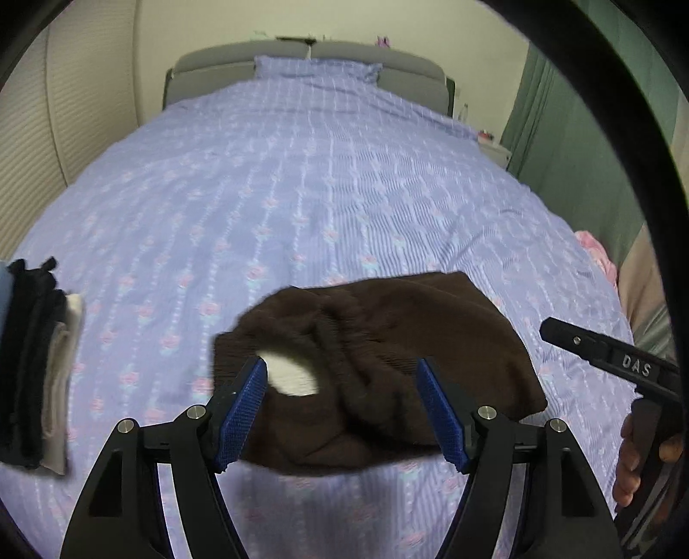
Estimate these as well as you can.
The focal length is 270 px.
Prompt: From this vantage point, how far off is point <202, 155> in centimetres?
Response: 52.2 centimeters.

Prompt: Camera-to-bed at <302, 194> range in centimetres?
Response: 44.0 centimeters.

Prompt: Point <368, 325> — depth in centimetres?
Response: 23.2 centimeters.

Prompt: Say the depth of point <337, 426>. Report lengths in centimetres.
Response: 19.2 centimeters.

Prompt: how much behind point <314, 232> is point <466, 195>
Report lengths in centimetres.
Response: 16.2 centimeters.

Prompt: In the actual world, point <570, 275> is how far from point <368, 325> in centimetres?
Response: 53.6 centimeters.

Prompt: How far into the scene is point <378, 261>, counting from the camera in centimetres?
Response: 35.9 centimeters.

